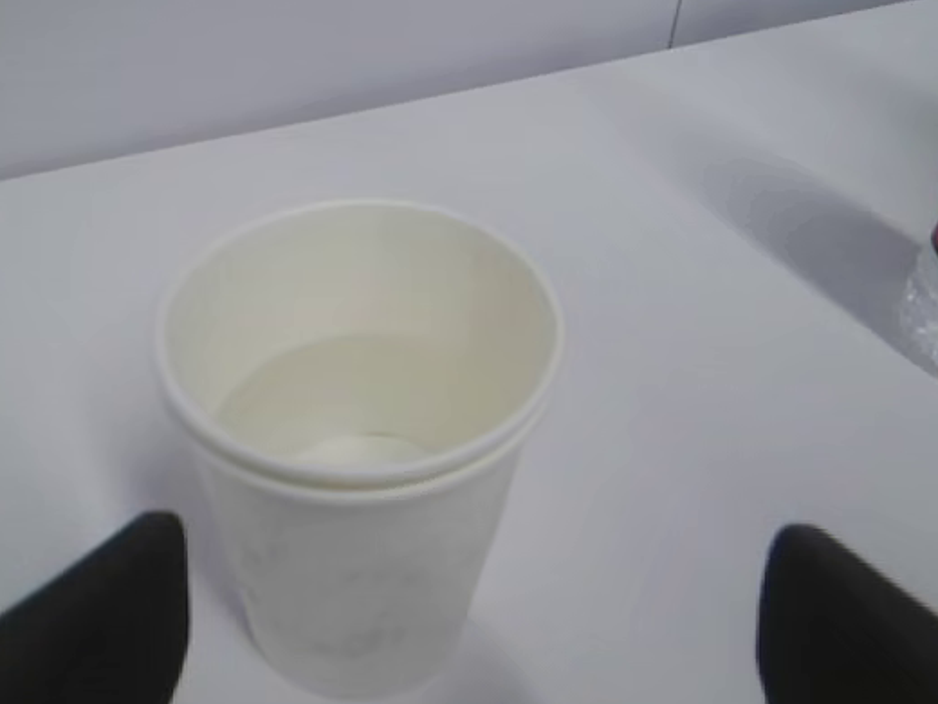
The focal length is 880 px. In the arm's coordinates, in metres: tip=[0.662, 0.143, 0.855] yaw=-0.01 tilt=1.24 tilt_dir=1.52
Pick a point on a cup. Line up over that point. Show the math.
Cup: pixel (359, 518)
Where the gripper would land: below the picture
Error right in the picture ≈ -0.017 m
Error up in the picture ≈ 0.013 m
Picture right, in the arm's axes = (cos(yaw), sin(yaw)) = (cos(-0.01), sin(-0.01)) = (1.000, -0.010)
Picture up, in the arm's axes = (-sin(yaw), cos(yaw)) = (0.010, 1.000)
Move = error right × picture right + error up × picture up = -0.017 × (1.000, -0.010) + 0.013 × (0.010, 1.000) = (-0.017, 0.013) m
Goal = tip + move = (0.662, 0.143) + (-0.017, 0.013) = (0.645, 0.156) m
Distance to move = √((-0.017)² + 0.013²) = 0.021 m
Lined up before the move (within 0.02 m)? 0.021 ≥ 0.02, so no
